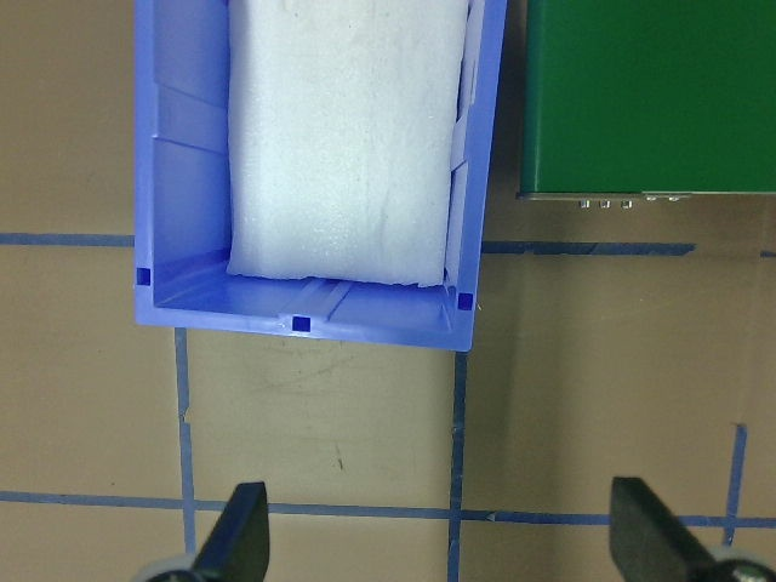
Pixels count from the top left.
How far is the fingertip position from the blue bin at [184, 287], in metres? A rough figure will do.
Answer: ~0.26 metres.
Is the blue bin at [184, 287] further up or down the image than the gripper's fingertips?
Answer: Up.
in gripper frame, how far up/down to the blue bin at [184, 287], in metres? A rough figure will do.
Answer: Up: 0.04 metres.
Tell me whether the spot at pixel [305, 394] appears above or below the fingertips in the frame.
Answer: Above.
